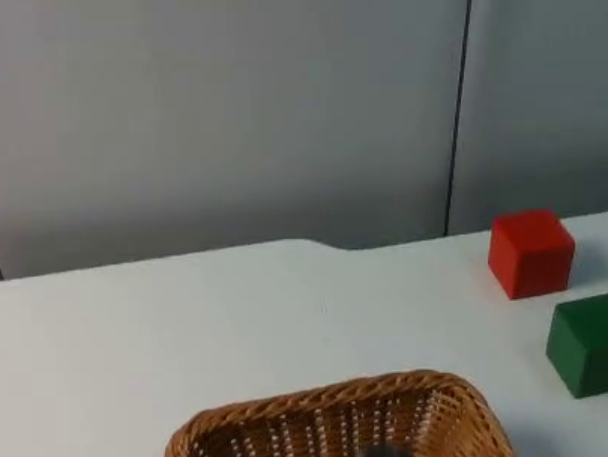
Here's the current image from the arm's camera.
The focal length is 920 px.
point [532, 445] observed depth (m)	0.612
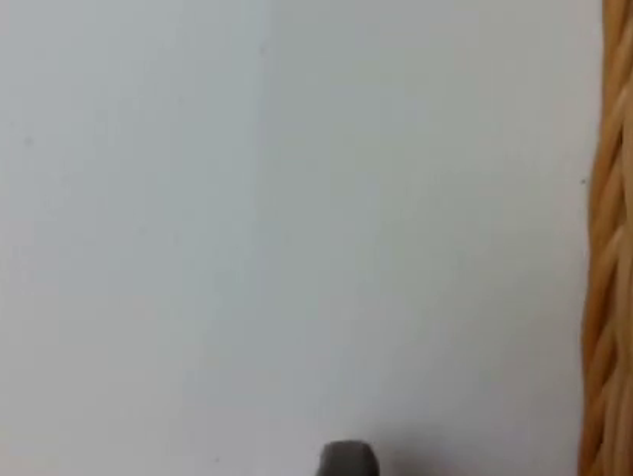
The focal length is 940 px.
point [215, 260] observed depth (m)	0.132
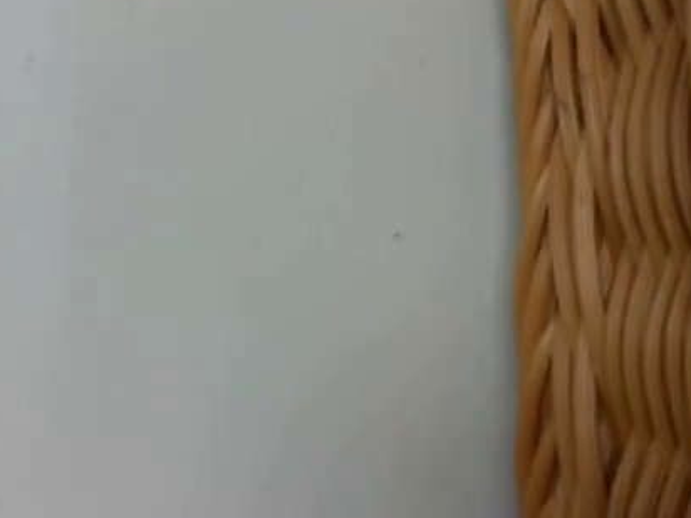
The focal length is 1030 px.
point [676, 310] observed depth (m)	0.129
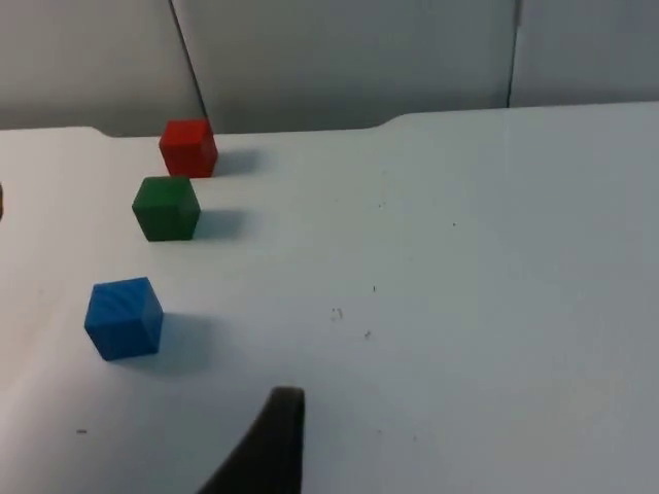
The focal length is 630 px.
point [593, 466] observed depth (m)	0.452
